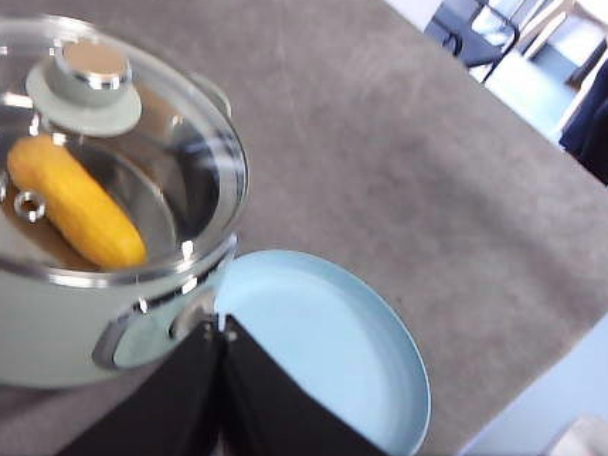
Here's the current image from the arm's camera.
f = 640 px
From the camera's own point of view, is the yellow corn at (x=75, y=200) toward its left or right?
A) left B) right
A
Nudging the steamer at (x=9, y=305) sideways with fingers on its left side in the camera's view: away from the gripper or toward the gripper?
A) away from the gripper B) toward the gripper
B
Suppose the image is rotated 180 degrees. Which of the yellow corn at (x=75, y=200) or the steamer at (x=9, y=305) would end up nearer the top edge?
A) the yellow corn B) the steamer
B
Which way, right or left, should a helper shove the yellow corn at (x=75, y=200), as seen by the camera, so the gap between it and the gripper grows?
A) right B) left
B
